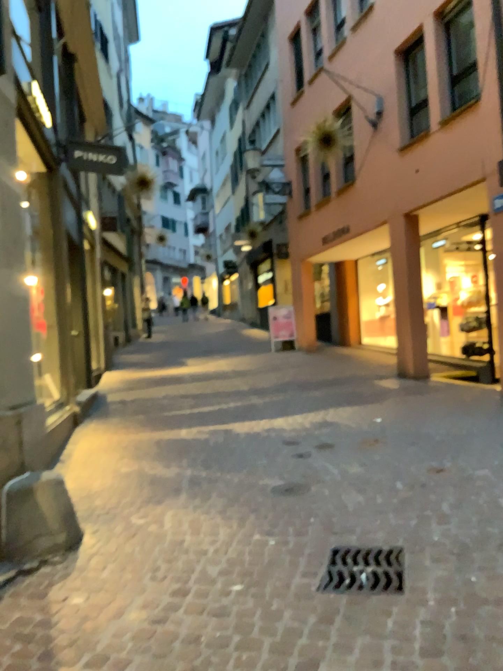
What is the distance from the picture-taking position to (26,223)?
3627 millimetres

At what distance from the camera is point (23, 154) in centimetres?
388

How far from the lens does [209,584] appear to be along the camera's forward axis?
2.63m

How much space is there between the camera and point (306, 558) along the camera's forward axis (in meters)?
2.86

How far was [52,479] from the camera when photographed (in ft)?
10.6

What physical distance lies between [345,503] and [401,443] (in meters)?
1.51

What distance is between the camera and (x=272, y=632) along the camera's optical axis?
2195mm

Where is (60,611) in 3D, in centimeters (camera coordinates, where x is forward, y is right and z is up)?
(247, -83, -123)

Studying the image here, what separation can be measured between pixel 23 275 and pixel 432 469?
10.2 feet

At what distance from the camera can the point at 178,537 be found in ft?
10.3

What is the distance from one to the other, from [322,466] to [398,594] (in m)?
1.89

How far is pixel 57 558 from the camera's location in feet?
9.97

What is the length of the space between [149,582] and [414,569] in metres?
1.25

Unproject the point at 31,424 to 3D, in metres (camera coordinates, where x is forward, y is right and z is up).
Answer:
(3.41, -1.32, -0.58)

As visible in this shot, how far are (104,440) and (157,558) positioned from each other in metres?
2.15

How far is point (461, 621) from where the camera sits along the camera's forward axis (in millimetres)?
2203

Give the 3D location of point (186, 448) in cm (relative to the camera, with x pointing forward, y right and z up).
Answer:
(472, -54, -100)
